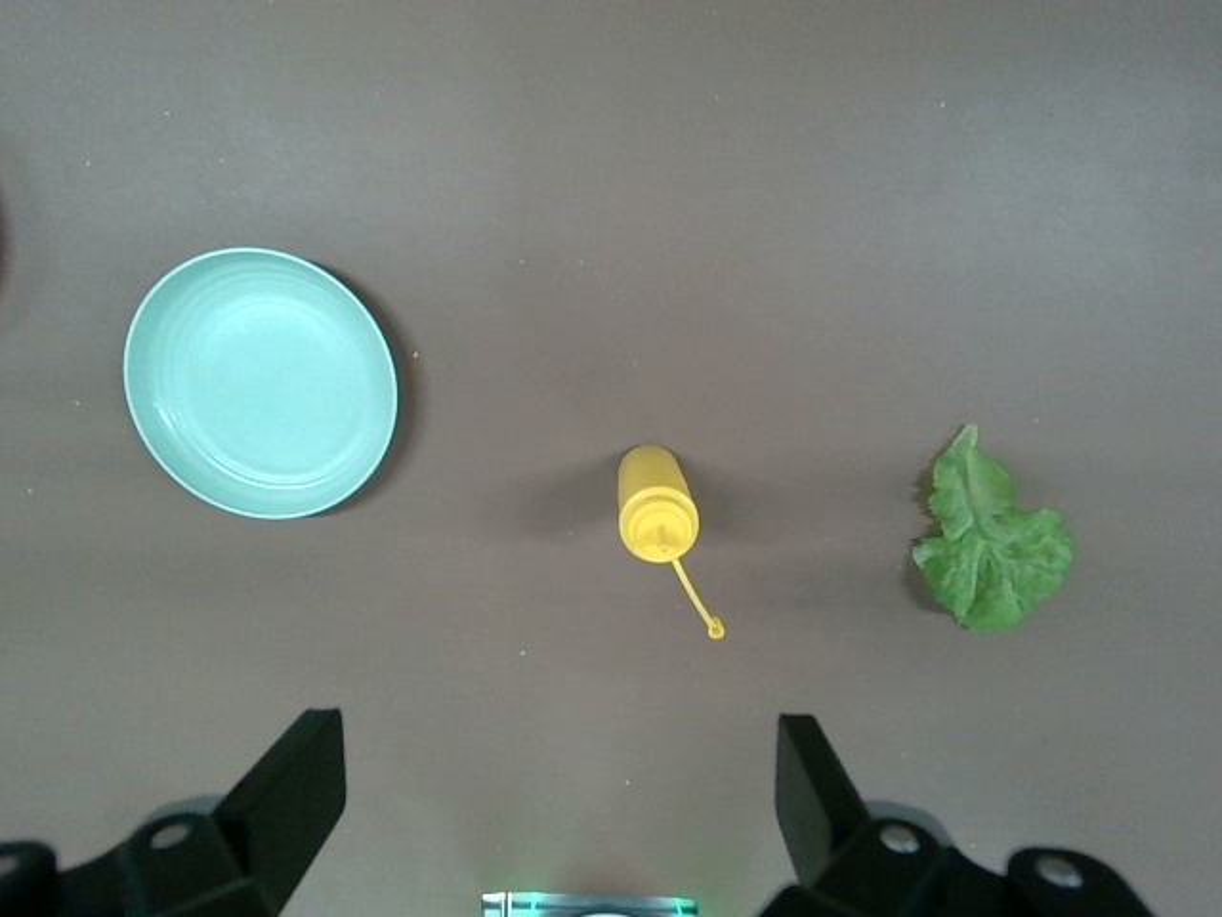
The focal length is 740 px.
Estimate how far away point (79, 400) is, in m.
0.562
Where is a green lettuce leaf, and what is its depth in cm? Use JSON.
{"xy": [999, 558], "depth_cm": 57.9}
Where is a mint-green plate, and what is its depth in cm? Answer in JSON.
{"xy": [260, 383], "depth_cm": 55.4}
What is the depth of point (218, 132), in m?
0.519
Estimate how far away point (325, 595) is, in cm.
60.0
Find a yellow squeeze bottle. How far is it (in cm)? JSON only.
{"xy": [659, 520], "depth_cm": 43.0}
